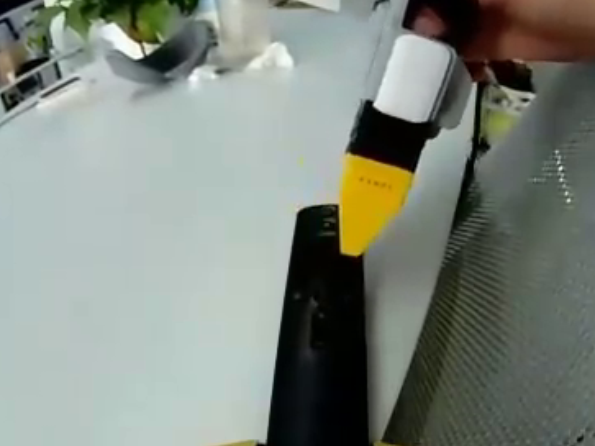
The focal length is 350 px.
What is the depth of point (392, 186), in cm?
13.8
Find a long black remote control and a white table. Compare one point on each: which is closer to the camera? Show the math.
Long black remote control: pixel (312, 325), depth ≈ 14.3 cm
White table: pixel (74, 276), depth ≈ 19.0 cm
Compare the depths: 14.3 < 19.0
Answer: long black remote control
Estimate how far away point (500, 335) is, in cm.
14.6
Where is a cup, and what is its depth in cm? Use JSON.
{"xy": [243, 18], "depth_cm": 42.0}
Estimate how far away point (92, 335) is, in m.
0.16
